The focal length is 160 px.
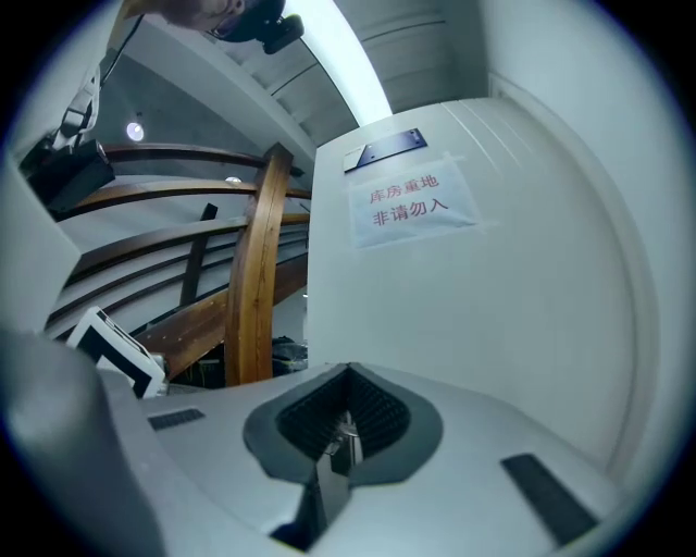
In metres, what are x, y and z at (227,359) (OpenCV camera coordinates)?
(-0.472, 0.320, 0.517)

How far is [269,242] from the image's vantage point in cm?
69.3

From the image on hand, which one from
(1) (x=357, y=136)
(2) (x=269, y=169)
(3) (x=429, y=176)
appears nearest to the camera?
(3) (x=429, y=176)

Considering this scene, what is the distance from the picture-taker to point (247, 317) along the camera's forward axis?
544 mm

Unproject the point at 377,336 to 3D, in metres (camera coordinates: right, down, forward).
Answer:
(0.058, 0.120, 0.319)

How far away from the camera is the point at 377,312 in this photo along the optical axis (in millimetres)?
330

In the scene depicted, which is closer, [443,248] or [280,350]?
[443,248]

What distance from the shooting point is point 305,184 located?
117.8cm

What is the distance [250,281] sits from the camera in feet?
1.918

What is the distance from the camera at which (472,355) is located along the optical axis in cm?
23.9

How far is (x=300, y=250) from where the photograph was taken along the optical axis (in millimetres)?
2993

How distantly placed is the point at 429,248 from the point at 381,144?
15.62 inches

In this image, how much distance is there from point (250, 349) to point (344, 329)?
421mm

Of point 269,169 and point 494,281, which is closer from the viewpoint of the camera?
point 494,281

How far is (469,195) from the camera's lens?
11.85 inches

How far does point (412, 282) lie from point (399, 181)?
0.877 feet

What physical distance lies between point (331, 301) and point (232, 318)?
45.6 centimetres
